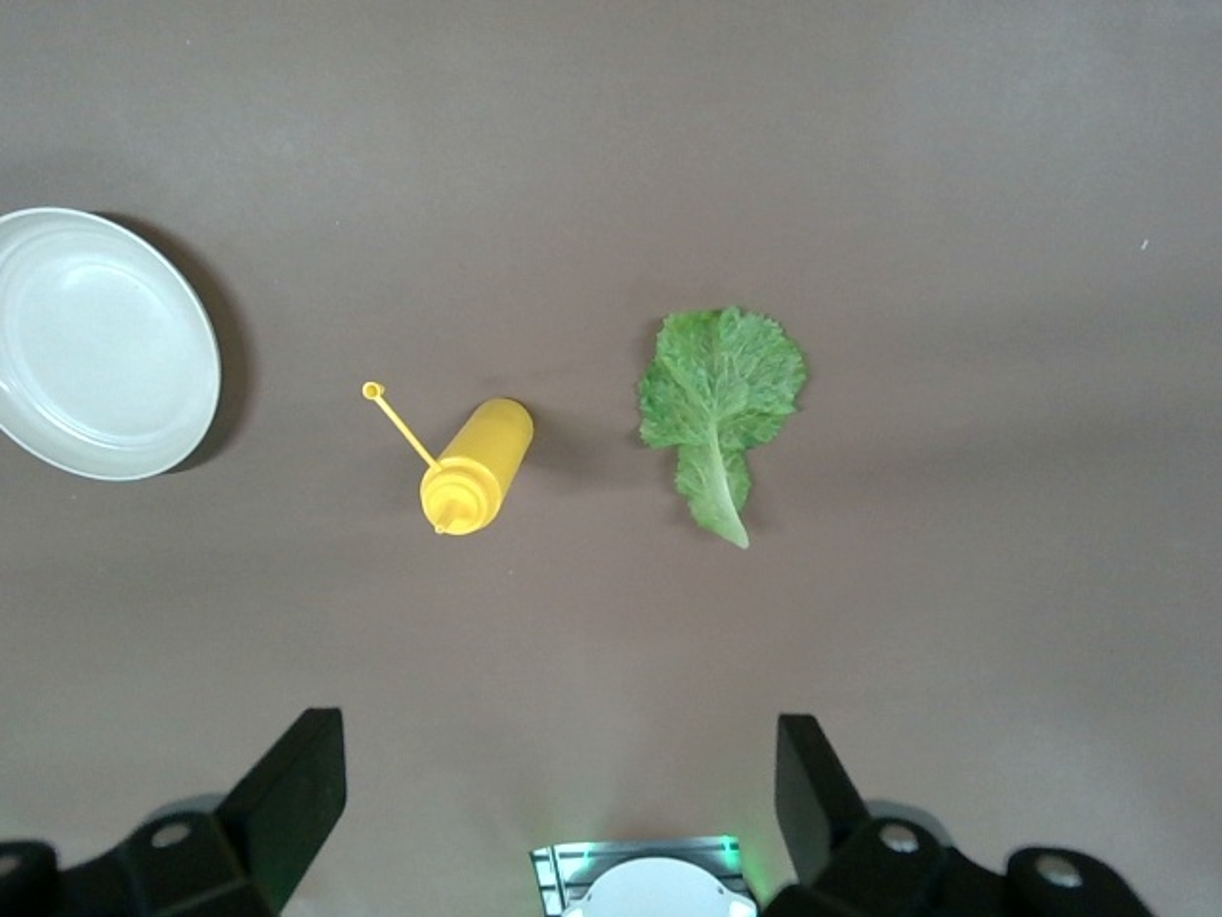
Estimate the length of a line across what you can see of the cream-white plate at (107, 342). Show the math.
True size ~ 19.4 cm
Edge pixels: (110, 222), (110, 478)
Apparent size = 478 - 222 = 256 px
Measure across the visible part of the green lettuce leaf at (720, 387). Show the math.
True size ~ 13.9 cm
Edge pixels: (683, 494), (747, 312)
Apparent size = sqrt((747 - 683)**2 + (494 - 312)**2) = 193 px
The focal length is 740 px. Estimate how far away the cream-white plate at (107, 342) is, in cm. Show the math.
Depth = focal length * true size / apparent size = 740 * 19.4 / 256 = 56.1 cm
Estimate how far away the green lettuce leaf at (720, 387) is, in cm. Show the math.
Depth = focal length * true size / apparent size = 740 * 13.9 / 193 = 53.3 cm
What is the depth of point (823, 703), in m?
0.630
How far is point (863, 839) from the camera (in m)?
0.106
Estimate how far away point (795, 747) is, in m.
0.132
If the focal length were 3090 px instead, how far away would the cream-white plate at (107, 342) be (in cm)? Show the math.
Depth = focal length * true size / apparent size = 3090 * 19.4 / 256 = 234.2 cm
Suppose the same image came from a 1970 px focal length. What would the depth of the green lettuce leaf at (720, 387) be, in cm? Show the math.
Depth = focal length * true size / apparent size = 1970 * 13.9 / 193 = 141.9 cm
